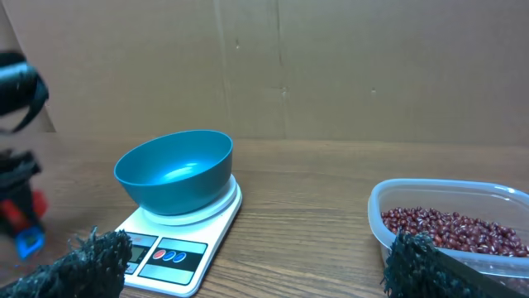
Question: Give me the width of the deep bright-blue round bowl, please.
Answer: 13.7 cm.

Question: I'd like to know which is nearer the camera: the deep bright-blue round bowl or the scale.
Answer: The scale.

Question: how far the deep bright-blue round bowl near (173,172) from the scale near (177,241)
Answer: 14.4 cm.

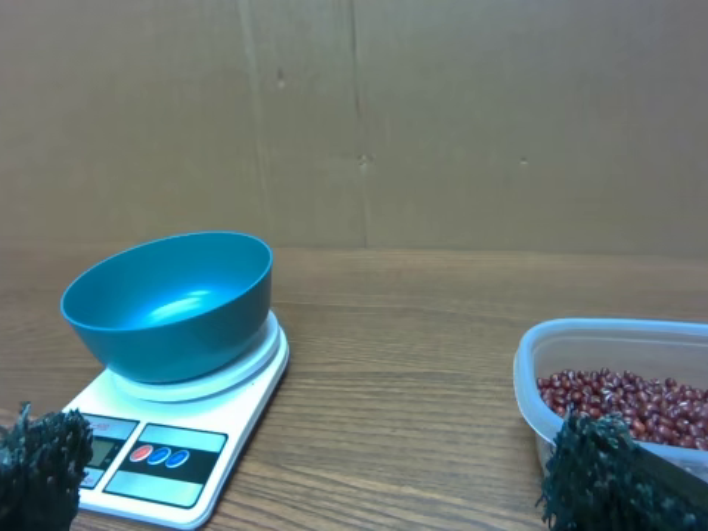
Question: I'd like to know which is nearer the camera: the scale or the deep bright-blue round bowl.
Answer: The scale.

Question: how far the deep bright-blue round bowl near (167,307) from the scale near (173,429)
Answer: 14.4 cm.

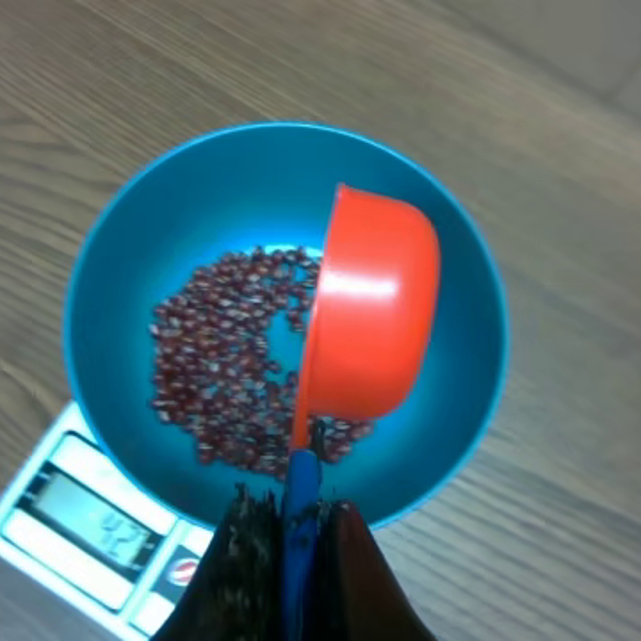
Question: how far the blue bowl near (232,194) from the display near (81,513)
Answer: 16.2 cm.

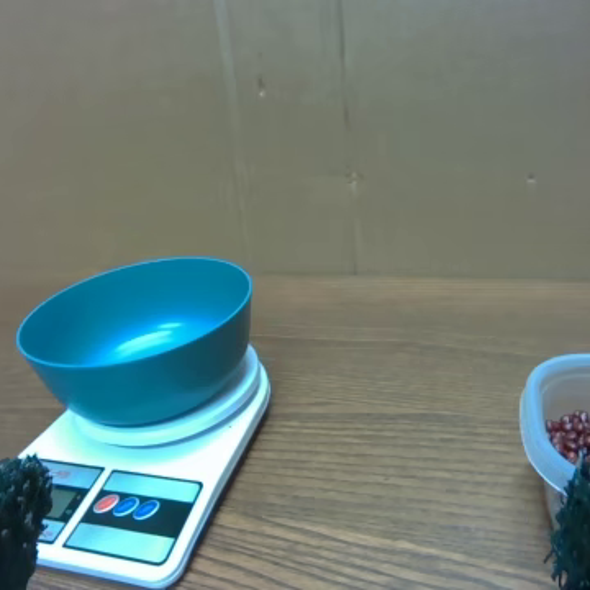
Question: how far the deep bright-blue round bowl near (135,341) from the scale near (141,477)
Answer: 14.4 cm.

